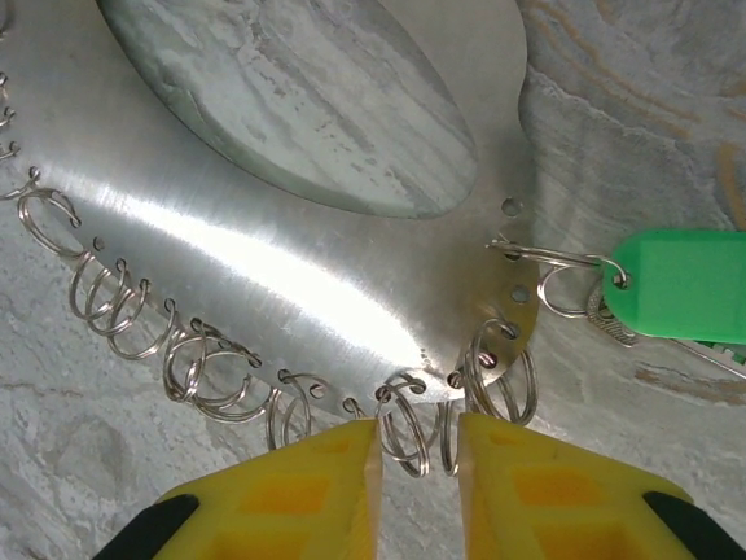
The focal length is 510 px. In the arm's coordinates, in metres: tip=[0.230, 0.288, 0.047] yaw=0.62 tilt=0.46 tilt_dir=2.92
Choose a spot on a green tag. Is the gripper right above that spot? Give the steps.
Green tag: pixel (718, 291)
Spot straight below the gripper: (459, 383)
Error right in the image ≈ 0.052 m
Error up in the image ≈ 0.025 m
Image right, in the arm's axes = (cos(yaw), sin(yaw)) = (cos(0.62), sin(0.62)) = (0.814, 0.581)
Image up, in the arm's axes = (-sin(yaw), cos(yaw)) = (-0.581, 0.814)
Move = error right × image right + error up × image up = 0.052 × (0.814, 0.581) + 0.025 × (-0.581, 0.814) = (0.028, 0.051) m
Goal = tip + move = (0.230, 0.288) + (0.028, 0.051) = (0.258, 0.339) m
Distance to move = √(0.028² + 0.051²) = 0.058 m
Lined up (within 0.02 m)? 0.058 ≥ 0.02, so no
